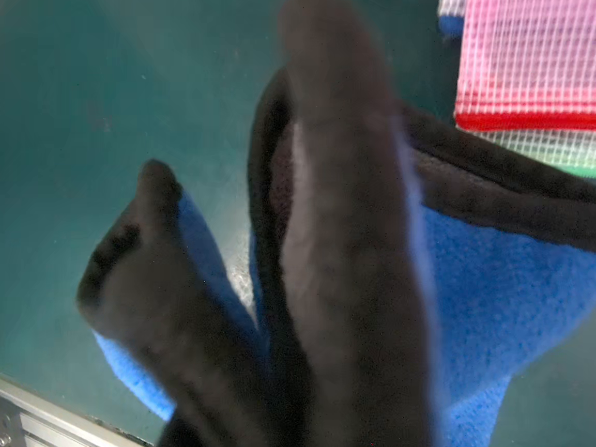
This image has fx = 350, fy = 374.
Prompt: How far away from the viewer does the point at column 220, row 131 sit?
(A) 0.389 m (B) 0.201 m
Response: B

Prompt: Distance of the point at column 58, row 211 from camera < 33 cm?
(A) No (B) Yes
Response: B

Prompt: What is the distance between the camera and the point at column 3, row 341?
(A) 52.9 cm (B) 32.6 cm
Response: B

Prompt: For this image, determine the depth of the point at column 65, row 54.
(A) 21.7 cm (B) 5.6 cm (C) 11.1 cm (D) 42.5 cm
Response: A

